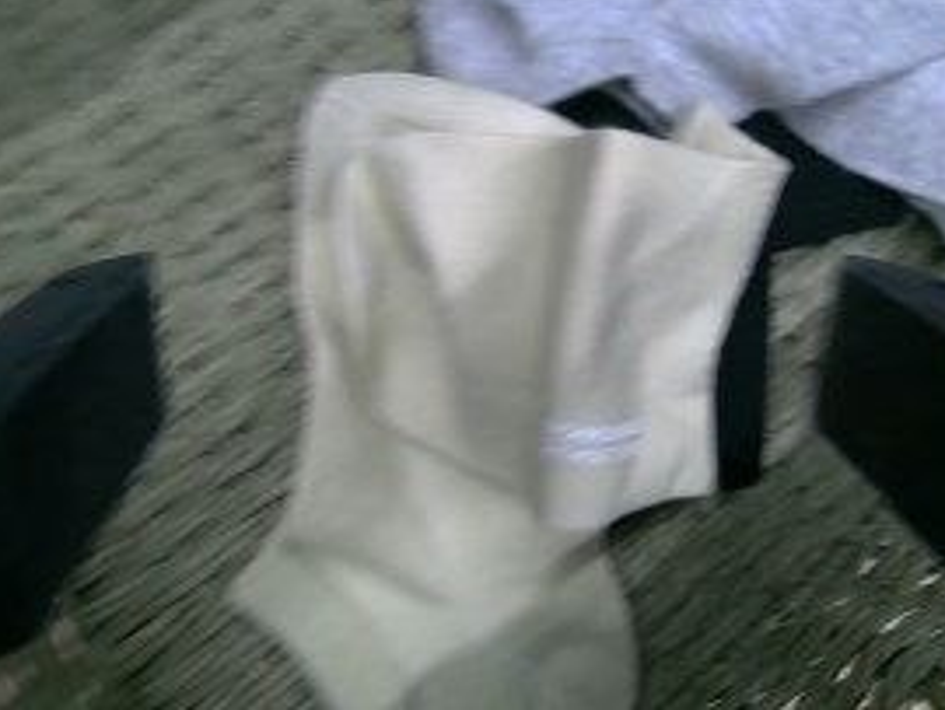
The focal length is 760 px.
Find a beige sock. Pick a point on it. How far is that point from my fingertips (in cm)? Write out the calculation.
Where the fingertips would meet: at (508, 304), depth ≈ 11.2 cm
Beige sock: at (526, 246), depth ≈ 17.2 cm
Forward = object depth - fingertip depth = 17.2 - 11.2 = 6.0 cm
Right of the fingertips ≈ 0.9 cm
Down from the fingertips ≈ -1.2 cm
Distance = √(forward² + right² + down²) = √(6.0² + 0.9² + (-1.2)²) = 6.2 cm
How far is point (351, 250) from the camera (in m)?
0.188
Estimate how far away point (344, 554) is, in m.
0.180
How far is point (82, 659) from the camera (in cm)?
17.7
